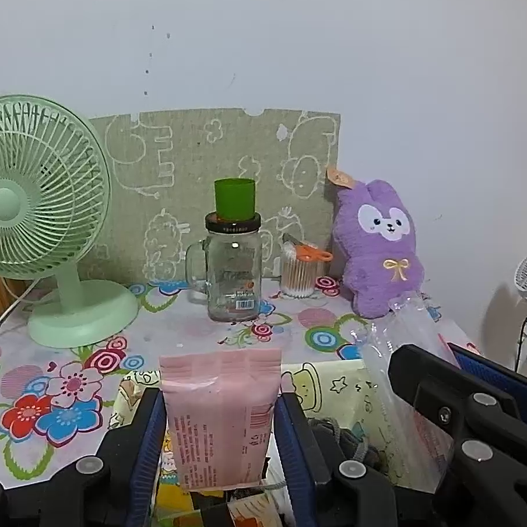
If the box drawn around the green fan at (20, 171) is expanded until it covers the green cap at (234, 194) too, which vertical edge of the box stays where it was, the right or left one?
left
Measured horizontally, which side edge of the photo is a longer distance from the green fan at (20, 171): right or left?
right
